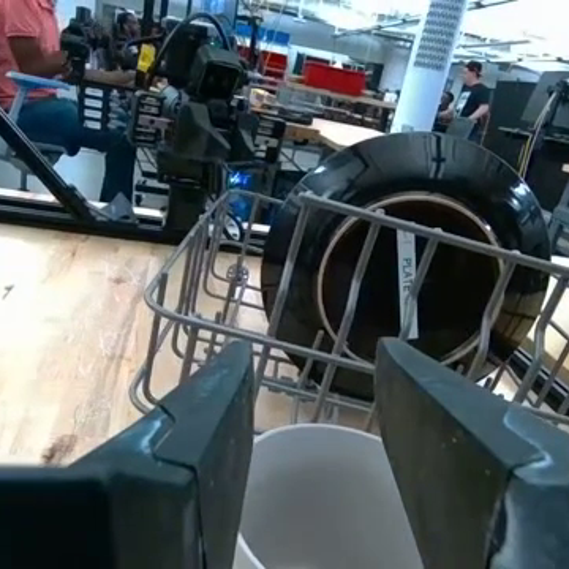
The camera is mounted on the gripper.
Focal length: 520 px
How far ahead along the tool axis is the dark plate @ (424, 174) from the TCP in inches?
=> 11.1in
Could you tell me how far to the left or right the dark plate @ (424, 174) is from the fingers in inches?
=> Right by 4.2in
